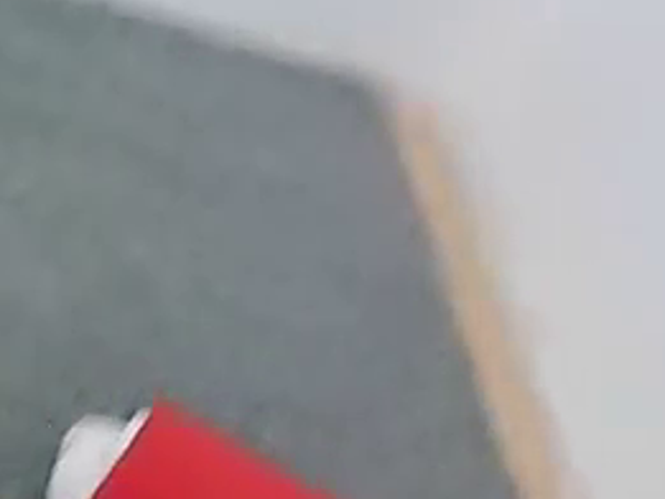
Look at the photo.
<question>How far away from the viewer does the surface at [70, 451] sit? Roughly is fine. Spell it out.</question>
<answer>four hundred thirteen millimetres</answer>
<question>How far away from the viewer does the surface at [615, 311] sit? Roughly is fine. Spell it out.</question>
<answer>six hundred twenty-three millimetres</answer>
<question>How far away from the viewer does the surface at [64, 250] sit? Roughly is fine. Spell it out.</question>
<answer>four hundred ninety-five millimetres</answer>
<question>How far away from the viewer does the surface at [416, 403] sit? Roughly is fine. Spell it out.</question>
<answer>five hundred seventy-two millimetres</answer>
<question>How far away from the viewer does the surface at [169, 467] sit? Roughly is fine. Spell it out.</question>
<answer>four hundred seven millimetres</answer>
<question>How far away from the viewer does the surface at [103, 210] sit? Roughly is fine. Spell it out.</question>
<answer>five hundred twenty-three millimetres</answer>
